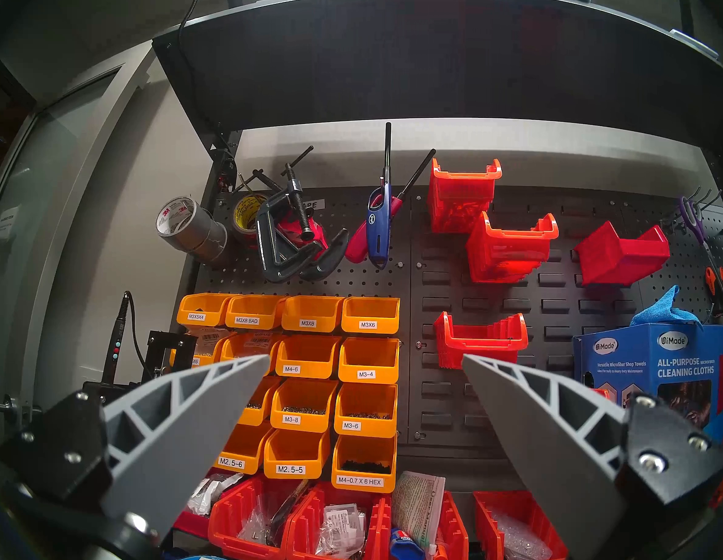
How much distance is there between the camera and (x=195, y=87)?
0.576 m

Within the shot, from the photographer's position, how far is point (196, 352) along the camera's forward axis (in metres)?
0.507

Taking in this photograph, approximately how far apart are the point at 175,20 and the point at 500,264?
6.396 ft

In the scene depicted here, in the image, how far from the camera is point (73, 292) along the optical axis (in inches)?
31.82

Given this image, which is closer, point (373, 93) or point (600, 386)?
point (600, 386)

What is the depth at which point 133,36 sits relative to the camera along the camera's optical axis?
1270 mm

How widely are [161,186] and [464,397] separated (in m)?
1.034

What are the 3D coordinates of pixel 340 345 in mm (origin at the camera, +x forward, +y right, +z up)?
(500, -35, -111)

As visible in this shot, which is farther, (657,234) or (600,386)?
(657,234)

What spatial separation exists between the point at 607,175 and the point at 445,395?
0.730 metres

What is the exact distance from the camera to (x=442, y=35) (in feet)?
1.521

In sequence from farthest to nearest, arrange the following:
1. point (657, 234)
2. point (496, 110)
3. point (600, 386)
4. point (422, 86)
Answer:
point (496, 110) → point (422, 86) → point (657, 234) → point (600, 386)

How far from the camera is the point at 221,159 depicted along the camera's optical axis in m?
0.719

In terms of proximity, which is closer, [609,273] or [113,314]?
[609,273]

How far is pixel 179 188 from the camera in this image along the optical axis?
864 millimetres

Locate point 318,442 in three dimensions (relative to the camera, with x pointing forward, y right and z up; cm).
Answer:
(43.9, -6.6, -24.9)

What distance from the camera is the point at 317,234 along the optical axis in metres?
0.481

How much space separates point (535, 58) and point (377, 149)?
439 millimetres

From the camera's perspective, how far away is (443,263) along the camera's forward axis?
567 millimetres

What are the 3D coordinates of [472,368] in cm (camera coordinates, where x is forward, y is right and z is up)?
(10.6, 4.1, -3.2)

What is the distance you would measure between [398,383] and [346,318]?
0.149 meters

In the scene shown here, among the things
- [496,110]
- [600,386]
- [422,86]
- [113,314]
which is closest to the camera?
[600,386]

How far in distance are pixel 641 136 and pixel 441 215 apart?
823mm
